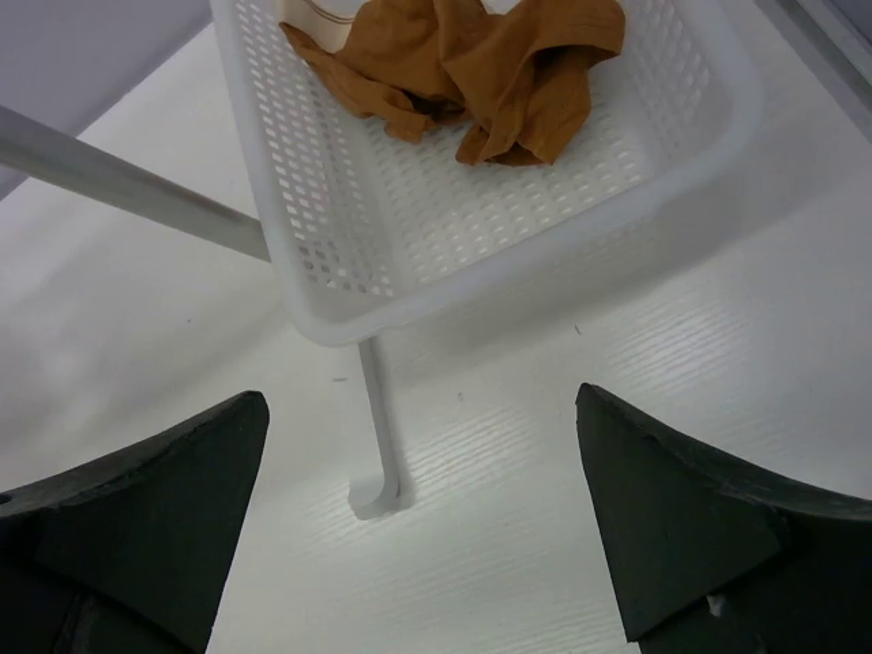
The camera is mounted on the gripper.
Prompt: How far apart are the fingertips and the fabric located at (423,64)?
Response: 30.1 centimeters

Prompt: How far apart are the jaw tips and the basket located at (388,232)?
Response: 28.9 centimeters

